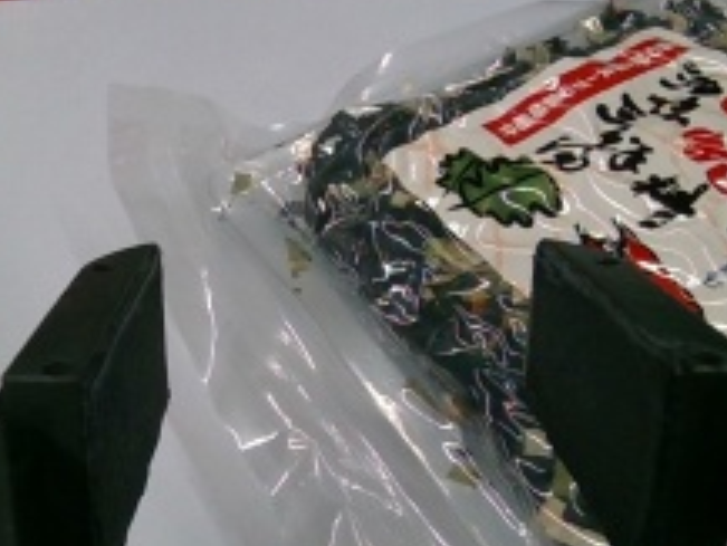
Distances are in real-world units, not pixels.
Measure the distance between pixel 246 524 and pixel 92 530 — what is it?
0.105m

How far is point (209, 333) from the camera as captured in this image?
202 millimetres

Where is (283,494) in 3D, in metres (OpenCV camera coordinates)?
(-0.019, 0.052, 0.173)

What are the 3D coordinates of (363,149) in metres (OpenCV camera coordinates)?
(0.000, -0.038, 0.222)

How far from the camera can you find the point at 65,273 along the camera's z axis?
22.2cm

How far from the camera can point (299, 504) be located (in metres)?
0.171

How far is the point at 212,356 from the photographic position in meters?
0.198

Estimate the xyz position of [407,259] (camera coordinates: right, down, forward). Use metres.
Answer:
(0.011, -0.004, 0.198)

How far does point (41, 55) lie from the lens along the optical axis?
0.304 metres

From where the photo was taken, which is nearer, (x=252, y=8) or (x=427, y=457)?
(x=427, y=457)

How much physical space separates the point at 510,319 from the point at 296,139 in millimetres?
94

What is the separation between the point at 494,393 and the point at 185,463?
3.02 inches

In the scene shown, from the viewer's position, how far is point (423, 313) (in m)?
0.189

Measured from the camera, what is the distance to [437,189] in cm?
21.0

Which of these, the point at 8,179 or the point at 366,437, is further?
the point at 8,179

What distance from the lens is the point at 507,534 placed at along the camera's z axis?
15.8 cm

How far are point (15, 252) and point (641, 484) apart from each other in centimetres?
20.9

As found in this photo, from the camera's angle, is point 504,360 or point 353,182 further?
point 353,182

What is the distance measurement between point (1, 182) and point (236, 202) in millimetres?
99

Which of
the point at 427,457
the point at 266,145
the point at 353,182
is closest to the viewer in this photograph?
the point at 427,457

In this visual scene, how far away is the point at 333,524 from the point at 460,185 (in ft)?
0.324

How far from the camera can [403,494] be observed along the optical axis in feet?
0.558

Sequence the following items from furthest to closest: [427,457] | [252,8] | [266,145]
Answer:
[252,8] → [266,145] → [427,457]
